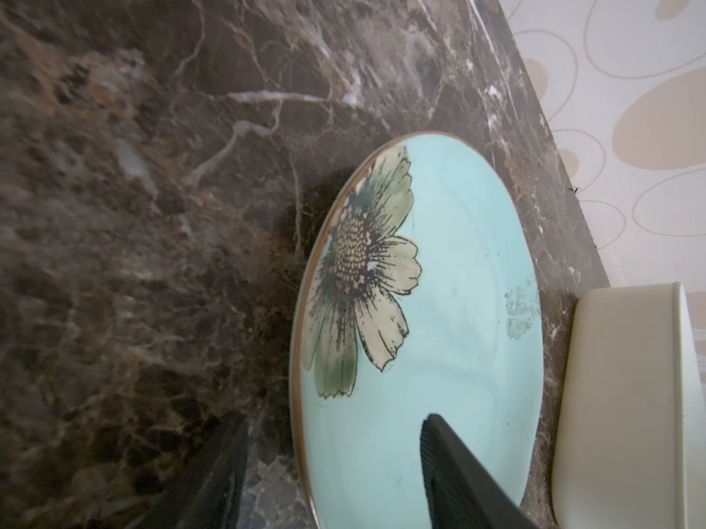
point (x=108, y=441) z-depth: 74 mm
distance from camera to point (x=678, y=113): 306 mm
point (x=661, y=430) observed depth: 239 mm
